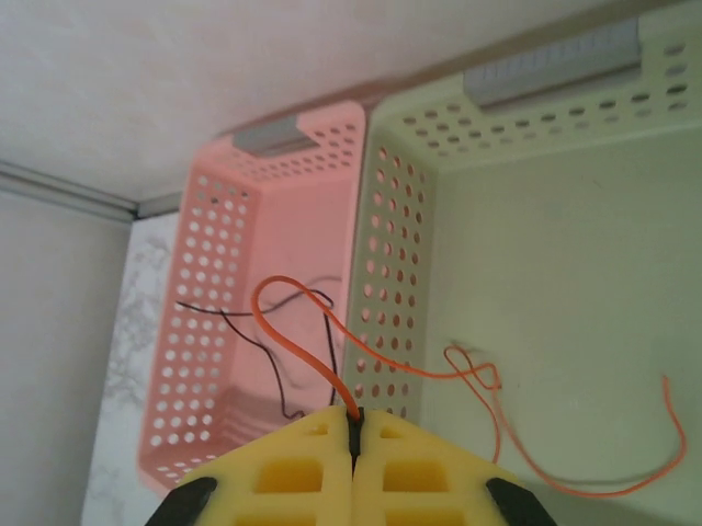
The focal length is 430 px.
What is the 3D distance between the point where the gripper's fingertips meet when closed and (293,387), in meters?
0.294

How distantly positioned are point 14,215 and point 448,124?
0.608 m

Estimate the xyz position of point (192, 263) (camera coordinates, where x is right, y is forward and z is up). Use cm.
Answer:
(-14.6, 39.9, 0.3)

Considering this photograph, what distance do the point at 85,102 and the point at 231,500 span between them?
0.407m

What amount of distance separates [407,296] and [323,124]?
131mm

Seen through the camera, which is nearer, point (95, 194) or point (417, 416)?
point (417, 416)

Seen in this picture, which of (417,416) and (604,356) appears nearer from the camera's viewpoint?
(604,356)

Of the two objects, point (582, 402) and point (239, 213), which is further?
point (239, 213)

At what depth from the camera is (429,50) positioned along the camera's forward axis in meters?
0.267

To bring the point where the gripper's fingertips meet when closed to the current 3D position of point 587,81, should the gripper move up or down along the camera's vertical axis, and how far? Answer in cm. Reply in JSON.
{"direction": "up", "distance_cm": 12.8}

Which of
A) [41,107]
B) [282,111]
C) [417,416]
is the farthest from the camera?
[41,107]

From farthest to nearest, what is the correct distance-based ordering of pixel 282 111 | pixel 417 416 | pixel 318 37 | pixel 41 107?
pixel 41 107
pixel 282 111
pixel 417 416
pixel 318 37

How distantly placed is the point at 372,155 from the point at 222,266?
21.8 cm

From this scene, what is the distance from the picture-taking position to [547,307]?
25.9 centimetres

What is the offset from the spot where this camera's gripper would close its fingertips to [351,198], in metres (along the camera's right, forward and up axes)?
(0.000, 0.168, 0.076)

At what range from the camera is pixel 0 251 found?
57.1cm

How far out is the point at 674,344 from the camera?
0.716 feet

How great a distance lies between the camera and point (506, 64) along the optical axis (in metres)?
0.223

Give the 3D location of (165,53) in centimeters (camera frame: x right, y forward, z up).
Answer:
(-12.4, 28.6, 14.2)

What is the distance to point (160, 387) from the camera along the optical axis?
1.245ft

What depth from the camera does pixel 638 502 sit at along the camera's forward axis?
0.707ft

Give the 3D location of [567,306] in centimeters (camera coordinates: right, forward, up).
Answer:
(12.7, 25.2, -2.3)

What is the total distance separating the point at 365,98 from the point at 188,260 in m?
0.214

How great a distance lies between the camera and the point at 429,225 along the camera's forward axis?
1.019 feet

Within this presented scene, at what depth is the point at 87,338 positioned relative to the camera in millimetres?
642

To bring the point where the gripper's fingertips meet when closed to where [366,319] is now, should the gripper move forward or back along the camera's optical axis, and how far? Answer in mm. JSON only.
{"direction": "forward", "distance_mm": 169}

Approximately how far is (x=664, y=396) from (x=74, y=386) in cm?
70.2
